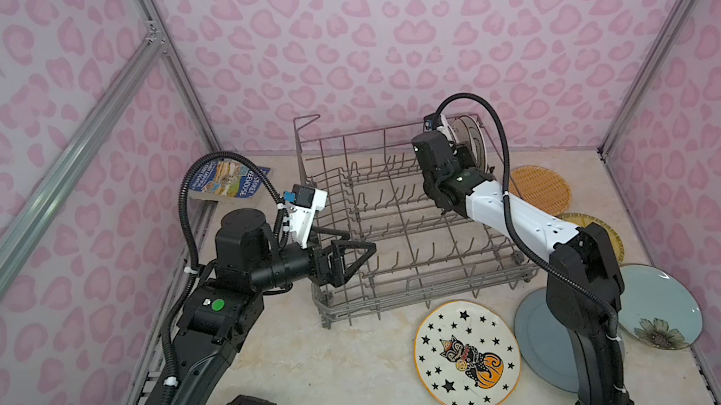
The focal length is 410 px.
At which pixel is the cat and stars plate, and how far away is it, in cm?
(467, 359), 83.7 cm
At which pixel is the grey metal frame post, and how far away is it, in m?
(156, 27), 0.920 m
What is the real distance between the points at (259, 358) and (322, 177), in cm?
47.2
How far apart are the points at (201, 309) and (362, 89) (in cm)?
74.7
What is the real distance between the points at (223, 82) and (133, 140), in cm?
28.0
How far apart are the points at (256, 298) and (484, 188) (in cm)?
38.5
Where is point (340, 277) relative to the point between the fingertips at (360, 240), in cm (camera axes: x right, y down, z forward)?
-2.2, 4.0, -9.0
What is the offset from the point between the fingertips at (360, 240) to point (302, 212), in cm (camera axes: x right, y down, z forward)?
-8.2, -5.1, -6.5
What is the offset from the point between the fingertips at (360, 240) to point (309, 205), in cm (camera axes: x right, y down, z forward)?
-7.2, -6.2, -6.9
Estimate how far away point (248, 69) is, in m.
1.045
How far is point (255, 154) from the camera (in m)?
1.243
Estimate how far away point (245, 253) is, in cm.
52.1
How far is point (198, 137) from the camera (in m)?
1.168
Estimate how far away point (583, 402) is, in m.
0.658
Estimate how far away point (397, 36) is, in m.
0.992
